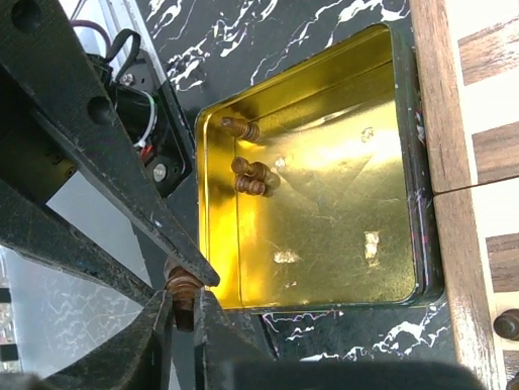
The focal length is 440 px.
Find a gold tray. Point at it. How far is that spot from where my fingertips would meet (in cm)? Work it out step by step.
Where the fingertips would meet: pixel (182, 298), depth ≈ 14.9 cm
Gold tray: pixel (307, 247), depth ≈ 33.8 cm
Ahead = object depth - fingertip depth = 33.8 - 14.9 = 18.9 cm
Right of the fingertips ≈ 8.6 cm
Down from the fingertips ≈ -1.8 cm
Total distance = √(ahead² + right² + down²) = √(18.9² + 8.6² + (-1.8)²) = 20.8 cm
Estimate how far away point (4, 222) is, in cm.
12.6
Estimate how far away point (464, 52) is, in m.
0.249
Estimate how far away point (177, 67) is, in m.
0.484
